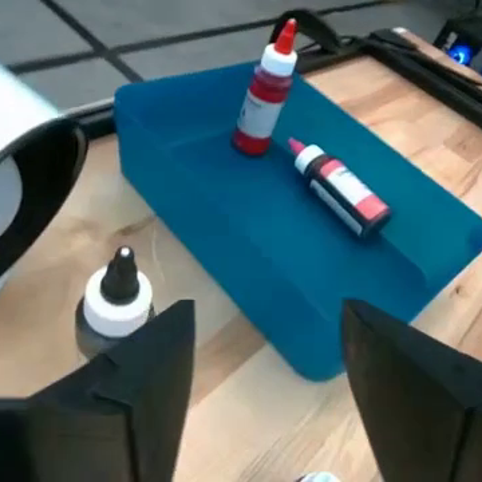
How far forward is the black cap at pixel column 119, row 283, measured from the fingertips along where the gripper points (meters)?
0.049 meters
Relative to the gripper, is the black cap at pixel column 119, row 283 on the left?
Yes
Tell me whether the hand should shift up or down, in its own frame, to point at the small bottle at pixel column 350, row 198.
Down
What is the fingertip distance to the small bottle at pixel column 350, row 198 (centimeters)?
27.9 centimeters
